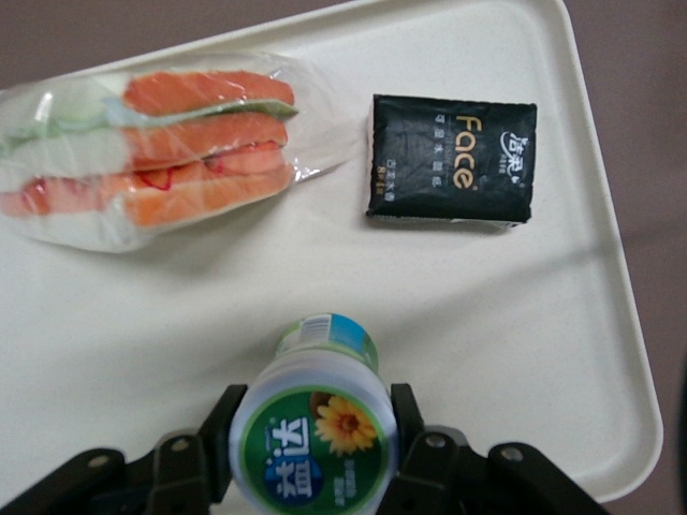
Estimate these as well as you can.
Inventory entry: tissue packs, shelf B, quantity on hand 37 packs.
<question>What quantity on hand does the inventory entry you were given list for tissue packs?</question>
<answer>The entry lists 37 packs on hand.</answer>
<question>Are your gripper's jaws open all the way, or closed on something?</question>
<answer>Closed around a container</answer>
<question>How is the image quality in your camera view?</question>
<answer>The image is a little soft and grainy, but the objects are still easy to make out.</answer>
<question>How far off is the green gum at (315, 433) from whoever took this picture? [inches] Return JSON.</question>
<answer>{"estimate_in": 4.9}</answer>
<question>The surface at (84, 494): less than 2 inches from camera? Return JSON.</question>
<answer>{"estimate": false}</answer>
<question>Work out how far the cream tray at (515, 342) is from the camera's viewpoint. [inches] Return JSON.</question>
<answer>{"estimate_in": 8.3}</answer>
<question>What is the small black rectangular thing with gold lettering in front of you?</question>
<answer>A pack of tissues</answer>
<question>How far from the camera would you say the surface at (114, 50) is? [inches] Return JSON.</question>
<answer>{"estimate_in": 8.1}</answer>
